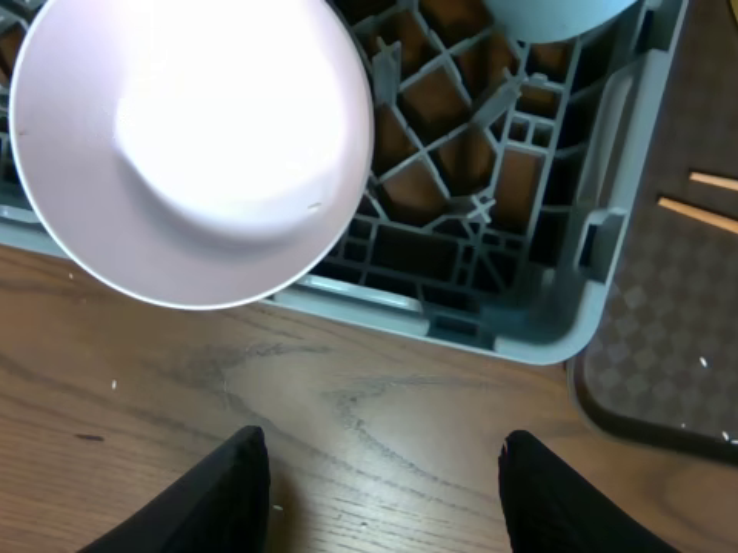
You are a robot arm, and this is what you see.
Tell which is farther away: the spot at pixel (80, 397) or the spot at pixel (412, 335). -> spot at pixel (80, 397)
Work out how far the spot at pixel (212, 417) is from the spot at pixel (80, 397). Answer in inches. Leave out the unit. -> 3.4
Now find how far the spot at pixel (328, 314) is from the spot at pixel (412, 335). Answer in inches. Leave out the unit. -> 1.4
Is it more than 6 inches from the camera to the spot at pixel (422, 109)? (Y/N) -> Y.
